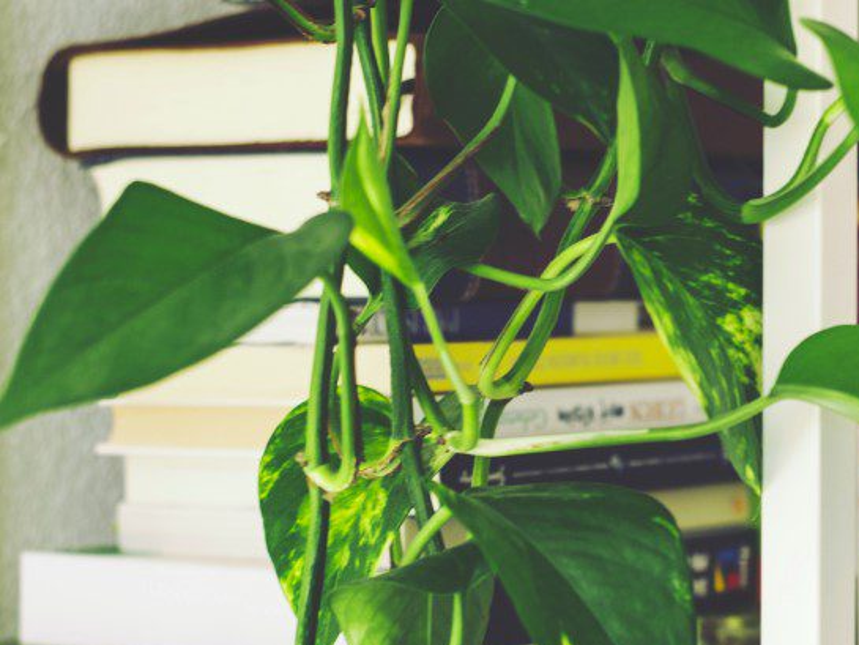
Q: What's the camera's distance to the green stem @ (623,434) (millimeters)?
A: 656
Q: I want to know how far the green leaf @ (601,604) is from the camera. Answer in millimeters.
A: 625
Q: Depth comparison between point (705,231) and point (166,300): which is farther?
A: point (705,231)
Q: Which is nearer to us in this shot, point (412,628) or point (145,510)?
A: point (412,628)
